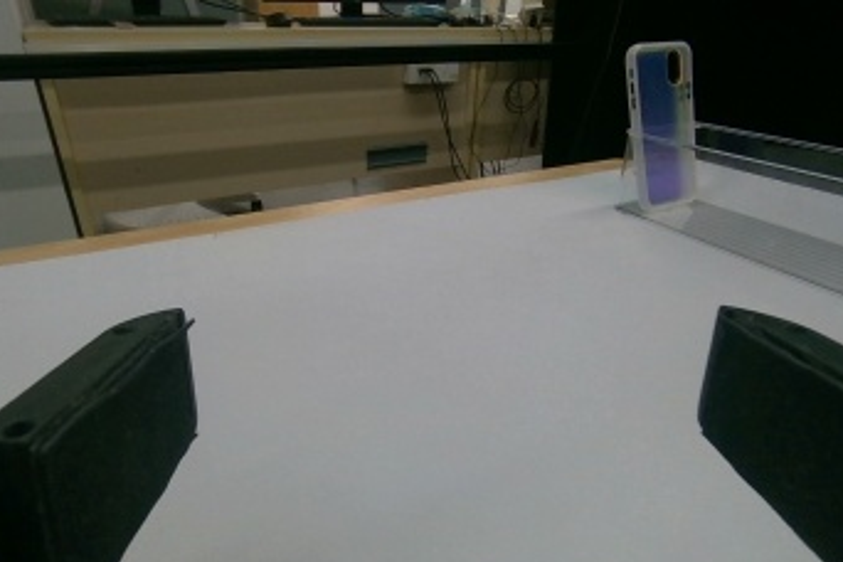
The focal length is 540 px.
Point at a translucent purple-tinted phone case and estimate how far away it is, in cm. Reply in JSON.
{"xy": [659, 122], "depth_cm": 48.7}
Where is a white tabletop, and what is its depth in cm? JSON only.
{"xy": [420, 321], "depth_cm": 32.4}
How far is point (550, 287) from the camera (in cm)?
36.4
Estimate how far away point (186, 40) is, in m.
1.263
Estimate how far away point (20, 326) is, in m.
0.314
